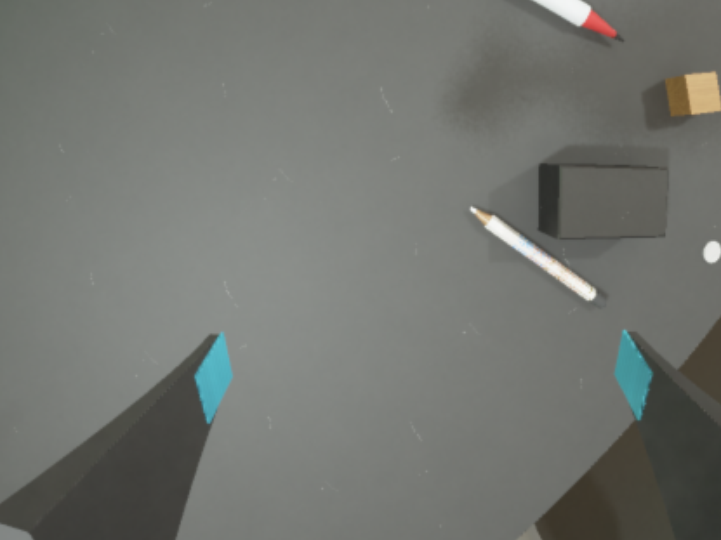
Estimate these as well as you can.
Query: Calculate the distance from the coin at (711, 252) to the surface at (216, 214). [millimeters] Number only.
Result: 388
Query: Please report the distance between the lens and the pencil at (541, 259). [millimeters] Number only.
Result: 371
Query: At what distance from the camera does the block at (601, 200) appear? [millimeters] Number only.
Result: 326
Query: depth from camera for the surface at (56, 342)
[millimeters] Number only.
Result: 397
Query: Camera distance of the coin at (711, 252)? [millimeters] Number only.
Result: 377
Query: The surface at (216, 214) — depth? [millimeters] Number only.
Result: 375
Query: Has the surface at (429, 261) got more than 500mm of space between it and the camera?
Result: No.
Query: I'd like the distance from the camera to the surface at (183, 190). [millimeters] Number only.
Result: 372
